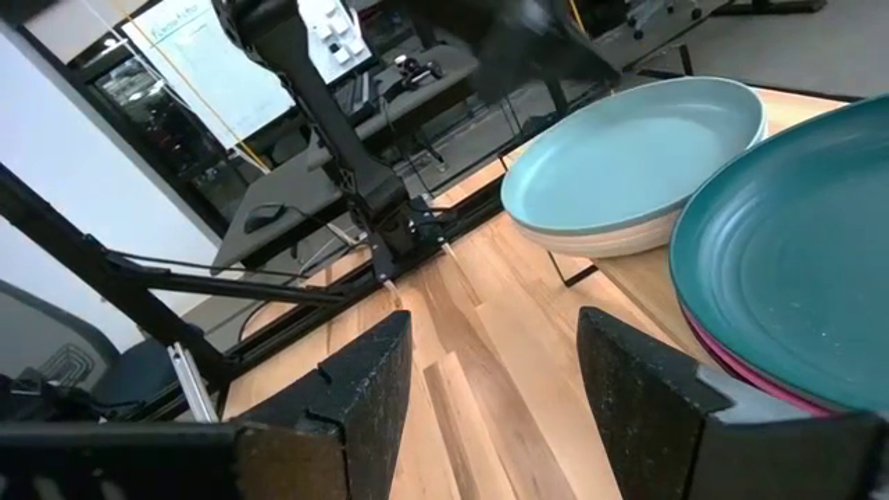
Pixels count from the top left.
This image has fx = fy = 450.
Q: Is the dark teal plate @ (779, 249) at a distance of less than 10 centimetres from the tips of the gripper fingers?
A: No
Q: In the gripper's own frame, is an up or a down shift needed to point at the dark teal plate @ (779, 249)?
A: Down
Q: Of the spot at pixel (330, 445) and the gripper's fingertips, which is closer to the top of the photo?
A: The gripper's fingertips
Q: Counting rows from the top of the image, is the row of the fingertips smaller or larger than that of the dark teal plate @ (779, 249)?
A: Larger
